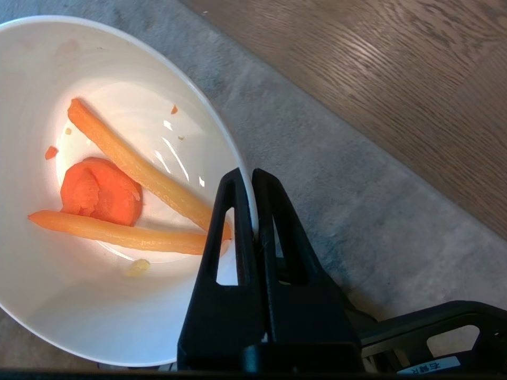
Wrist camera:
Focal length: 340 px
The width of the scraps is 1 inch.
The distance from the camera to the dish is 5 inches.
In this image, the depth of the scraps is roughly 6 inches.
